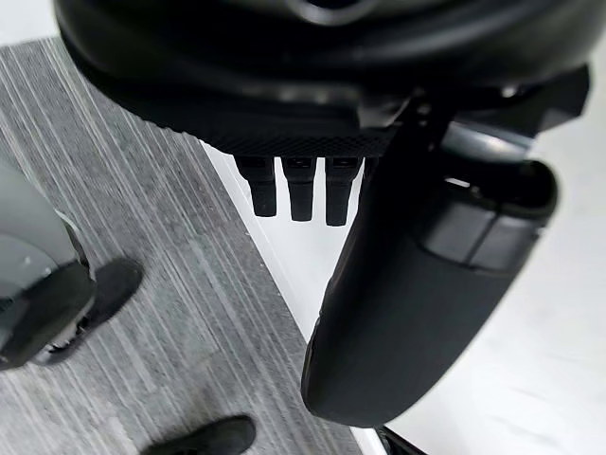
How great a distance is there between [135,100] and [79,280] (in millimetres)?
217

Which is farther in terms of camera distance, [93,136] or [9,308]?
[93,136]

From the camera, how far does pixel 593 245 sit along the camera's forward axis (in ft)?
0.39

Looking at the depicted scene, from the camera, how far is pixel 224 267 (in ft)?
1.81

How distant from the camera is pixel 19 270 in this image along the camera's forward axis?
0.16 metres

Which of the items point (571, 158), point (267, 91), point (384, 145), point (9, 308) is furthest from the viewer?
point (9, 308)

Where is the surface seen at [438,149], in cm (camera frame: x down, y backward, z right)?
(-1.5, -4.4, 1.9)

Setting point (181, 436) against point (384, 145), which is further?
point (181, 436)

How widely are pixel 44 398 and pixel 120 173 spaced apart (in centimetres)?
38.0

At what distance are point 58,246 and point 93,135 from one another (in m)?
0.43

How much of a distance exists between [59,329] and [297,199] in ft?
0.69

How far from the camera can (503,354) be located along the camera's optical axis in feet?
0.61

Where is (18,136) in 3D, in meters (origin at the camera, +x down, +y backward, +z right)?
(-0.173, -0.453, -0.489)

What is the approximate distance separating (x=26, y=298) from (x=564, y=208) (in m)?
0.29

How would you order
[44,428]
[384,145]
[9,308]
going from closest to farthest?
1. [384,145]
2. [9,308]
3. [44,428]

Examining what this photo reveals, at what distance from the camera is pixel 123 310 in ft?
1.58

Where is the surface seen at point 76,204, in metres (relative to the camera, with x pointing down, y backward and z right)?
(-0.064, -0.475, -0.404)

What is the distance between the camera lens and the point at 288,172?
126 millimetres

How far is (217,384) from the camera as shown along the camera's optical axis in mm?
518

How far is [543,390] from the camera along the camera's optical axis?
0.17 meters

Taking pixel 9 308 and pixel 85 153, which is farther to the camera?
pixel 85 153

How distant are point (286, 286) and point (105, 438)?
0.38 metres

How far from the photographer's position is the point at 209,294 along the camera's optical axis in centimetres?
53.4
